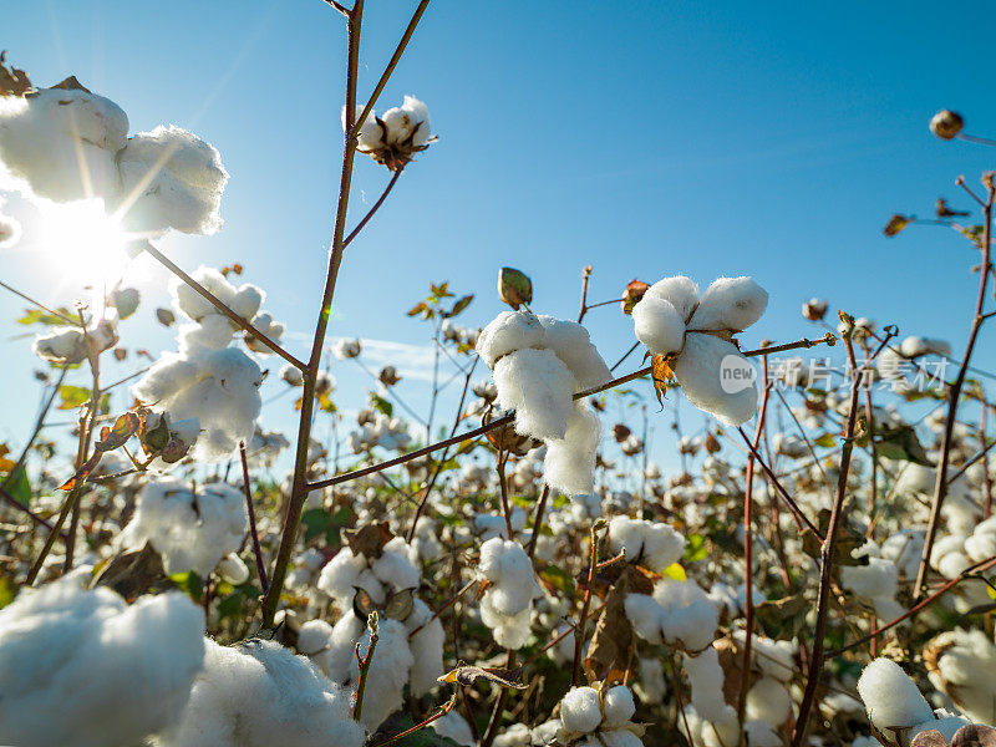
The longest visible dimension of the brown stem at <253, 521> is 11.9 centimetres.
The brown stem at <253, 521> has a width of 0.5 centimetres.
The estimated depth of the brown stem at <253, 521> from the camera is 49.5 centimetres.
